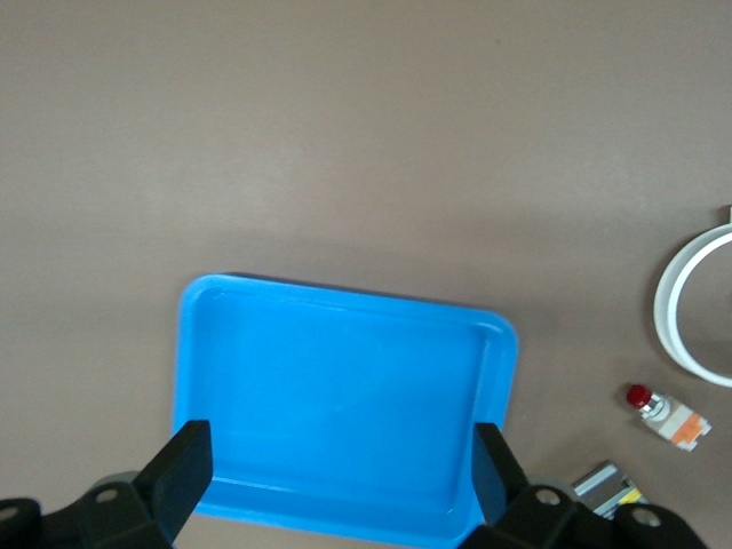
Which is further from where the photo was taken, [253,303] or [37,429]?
[37,429]

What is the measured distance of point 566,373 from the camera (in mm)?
464

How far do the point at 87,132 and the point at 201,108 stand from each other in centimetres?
11.9

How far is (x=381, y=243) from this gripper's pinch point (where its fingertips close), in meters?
0.300

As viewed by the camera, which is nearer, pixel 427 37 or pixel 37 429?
pixel 427 37

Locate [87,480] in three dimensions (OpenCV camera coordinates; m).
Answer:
(-0.320, 0.229, 0.499)

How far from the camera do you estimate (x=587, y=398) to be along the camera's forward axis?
0.468 m

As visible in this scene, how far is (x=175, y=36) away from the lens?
1.380 ft

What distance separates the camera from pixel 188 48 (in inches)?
16.62

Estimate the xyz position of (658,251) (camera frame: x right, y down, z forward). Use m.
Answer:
(0.290, -0.028, 0.441)

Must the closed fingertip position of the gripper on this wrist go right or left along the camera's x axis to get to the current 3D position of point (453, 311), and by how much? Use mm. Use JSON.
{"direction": "right", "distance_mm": 90}

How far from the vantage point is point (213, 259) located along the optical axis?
0.454 m

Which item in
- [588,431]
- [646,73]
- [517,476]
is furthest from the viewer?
[588,431]

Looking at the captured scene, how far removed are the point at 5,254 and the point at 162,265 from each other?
168mm

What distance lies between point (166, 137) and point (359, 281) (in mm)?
239

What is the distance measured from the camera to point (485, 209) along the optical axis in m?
0.439

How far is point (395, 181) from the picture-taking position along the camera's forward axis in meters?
0.437

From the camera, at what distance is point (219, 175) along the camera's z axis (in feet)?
1.445

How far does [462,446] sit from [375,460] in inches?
3.76

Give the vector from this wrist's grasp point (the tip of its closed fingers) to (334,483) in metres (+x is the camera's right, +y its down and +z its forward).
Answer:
(-0.028, 0.163, 0.324)

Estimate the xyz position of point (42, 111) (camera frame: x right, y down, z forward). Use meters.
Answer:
(-0.323, -0.166, 0.435)

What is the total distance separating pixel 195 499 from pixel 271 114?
0.373m

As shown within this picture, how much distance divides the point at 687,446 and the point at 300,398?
402 millimetres

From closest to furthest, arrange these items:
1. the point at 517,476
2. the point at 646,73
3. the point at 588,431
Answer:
the point at 517,476, the point at 646,73, the point at 588,431

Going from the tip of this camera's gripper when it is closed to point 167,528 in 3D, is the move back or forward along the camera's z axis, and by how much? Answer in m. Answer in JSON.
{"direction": "back", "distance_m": 0.041}

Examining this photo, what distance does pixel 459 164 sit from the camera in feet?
1.420

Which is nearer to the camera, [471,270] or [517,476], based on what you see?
[517,476]
